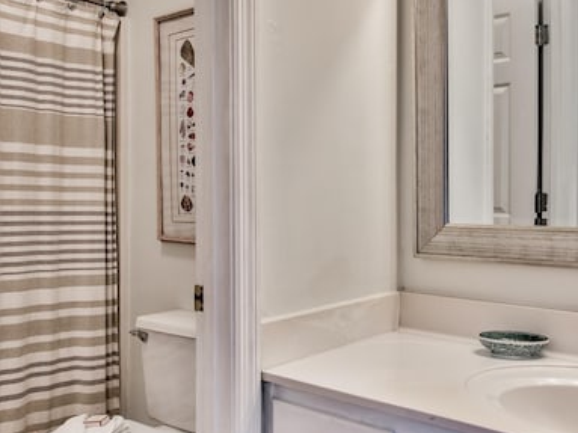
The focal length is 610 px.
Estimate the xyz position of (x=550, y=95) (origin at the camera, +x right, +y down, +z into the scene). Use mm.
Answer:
(600, -277, 1374)

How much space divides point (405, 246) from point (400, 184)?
16 centimetres

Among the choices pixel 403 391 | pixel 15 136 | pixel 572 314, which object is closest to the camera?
pixel 403 391

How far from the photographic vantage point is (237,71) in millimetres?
1197

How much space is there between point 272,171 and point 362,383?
46cm

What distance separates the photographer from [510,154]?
1.43 meters

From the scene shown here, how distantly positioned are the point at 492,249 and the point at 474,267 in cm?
7

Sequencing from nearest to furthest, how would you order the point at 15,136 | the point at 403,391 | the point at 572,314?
the point at 403,391, the point at 572,314, the point at 15,136

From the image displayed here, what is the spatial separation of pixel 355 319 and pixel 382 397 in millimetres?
411

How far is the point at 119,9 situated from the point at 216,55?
135 centimetres

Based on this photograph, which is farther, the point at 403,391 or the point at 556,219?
the point at 556,219

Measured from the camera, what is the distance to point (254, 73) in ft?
3.98

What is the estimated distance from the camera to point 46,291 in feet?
7.30

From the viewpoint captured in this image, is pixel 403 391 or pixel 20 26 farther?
pixel 20 26

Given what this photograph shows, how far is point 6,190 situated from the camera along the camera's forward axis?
7.00 ft

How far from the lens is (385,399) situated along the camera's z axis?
1053 millimetres

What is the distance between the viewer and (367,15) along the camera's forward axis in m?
1.49

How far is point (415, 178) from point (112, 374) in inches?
58.4

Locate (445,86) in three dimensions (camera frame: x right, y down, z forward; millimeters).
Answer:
(393, -325, 1506)

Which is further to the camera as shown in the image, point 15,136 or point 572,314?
point 15,136

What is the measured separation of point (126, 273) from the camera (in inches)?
95.2

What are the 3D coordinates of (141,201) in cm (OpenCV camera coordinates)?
(-57, -6, 237)

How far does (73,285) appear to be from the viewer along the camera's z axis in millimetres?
2288
